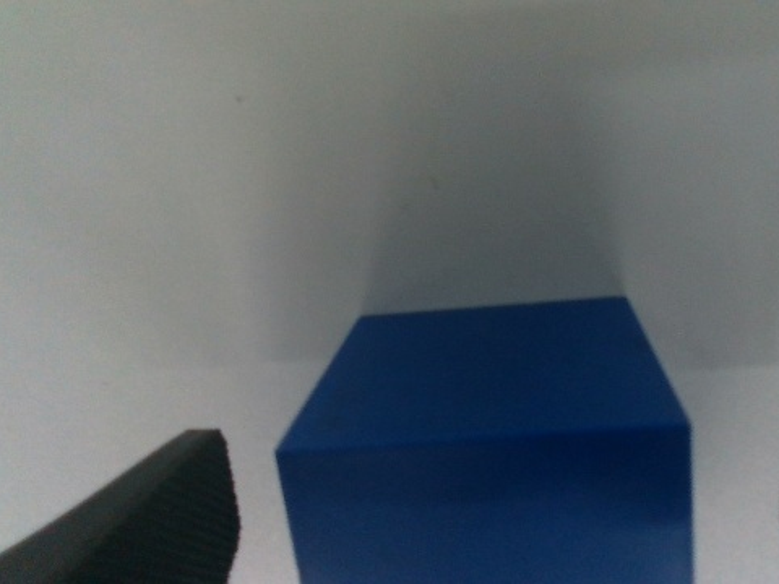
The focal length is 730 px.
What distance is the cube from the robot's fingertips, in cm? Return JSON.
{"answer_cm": 1.3}
